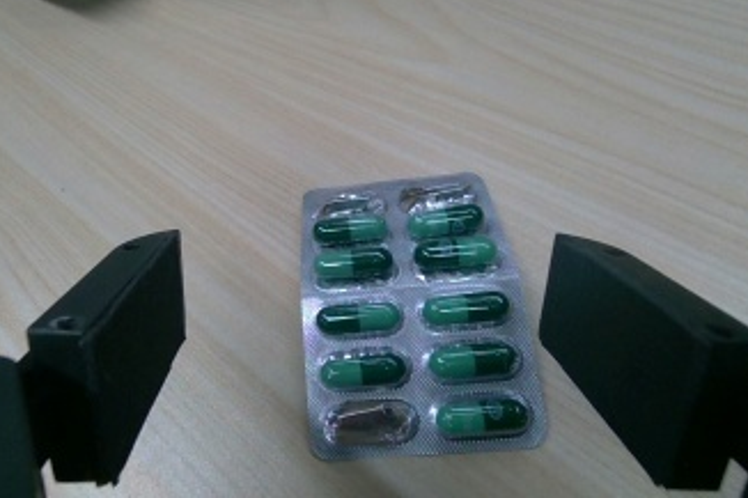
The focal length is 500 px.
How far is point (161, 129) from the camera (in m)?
0.19
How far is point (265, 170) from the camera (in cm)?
17.3
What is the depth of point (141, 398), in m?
0.08
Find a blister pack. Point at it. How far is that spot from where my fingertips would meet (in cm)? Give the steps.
Where the fingertips would meet: pixel (353, 251), depth ≈ 11.2 cm
Blister pack: pixel (421, 366), depth ≈ 12.4 cm
Ahead = object depth − fingertip depth = 12.4 − 11.2 = 1.2 cm
Right of the fingertips ≈ 1.8 cm
Down from the fingertips ≈ 2.9 cm
Straight-line distance = √(ahead² + right² + down²) = √(1.2² + 1.8² + 2.9²) = 3.6 cm
